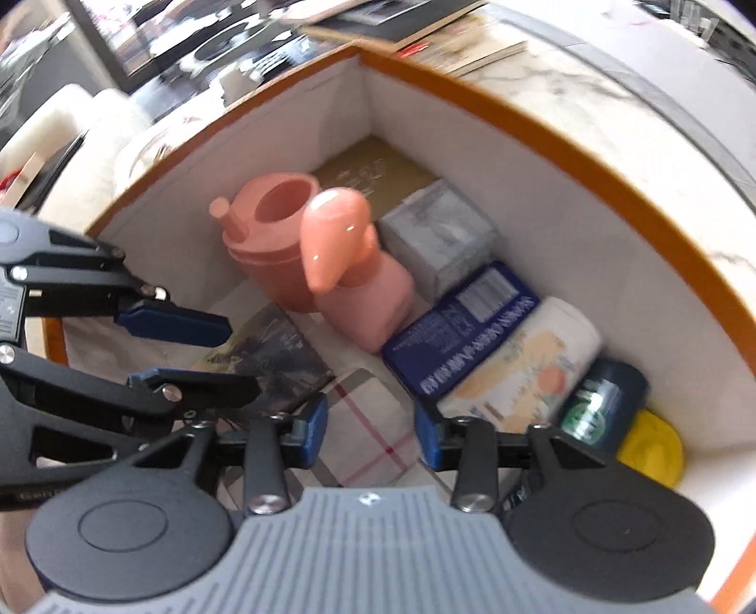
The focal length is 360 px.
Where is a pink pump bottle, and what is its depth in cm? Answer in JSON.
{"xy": [358, 293], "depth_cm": 15.4}
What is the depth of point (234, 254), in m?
0.164
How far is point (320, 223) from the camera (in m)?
0.117
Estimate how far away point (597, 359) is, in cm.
15.9
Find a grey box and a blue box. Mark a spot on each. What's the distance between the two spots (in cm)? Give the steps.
Grey box: at (439, 241), depth ≈ 17.4 cm
Blue box: at (458, 330), depth ≈ 18.5 cm
Gap across the image ≈ 4.7 cm
Depth gap = 18.5 - 17.4 = 1.1 cm
Distance = √(gap across the image² + depth gap²) = √(4.7² + 1.1²) = 4.8 cm
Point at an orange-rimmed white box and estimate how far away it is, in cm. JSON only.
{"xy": [567, 146], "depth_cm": 10.2}
